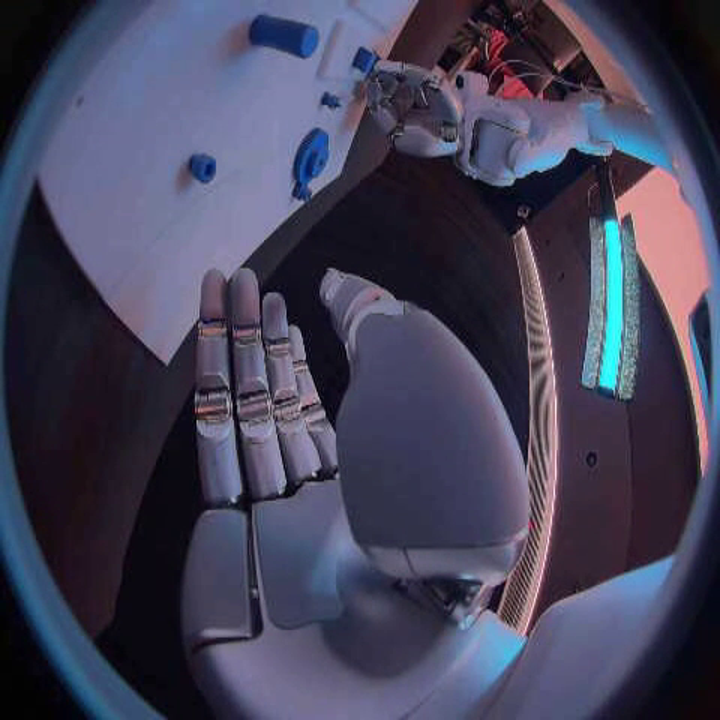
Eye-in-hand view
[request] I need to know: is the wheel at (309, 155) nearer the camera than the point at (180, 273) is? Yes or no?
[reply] no
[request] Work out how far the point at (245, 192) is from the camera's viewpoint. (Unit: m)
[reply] 0.149 m
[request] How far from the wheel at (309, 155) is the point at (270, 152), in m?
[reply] 0.065 m
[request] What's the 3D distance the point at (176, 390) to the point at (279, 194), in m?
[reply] 0.244 m
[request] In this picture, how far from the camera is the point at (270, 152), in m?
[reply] 0.143 m
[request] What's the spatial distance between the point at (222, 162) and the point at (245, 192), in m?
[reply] 0.047 m
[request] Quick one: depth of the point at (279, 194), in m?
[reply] 0.206 m
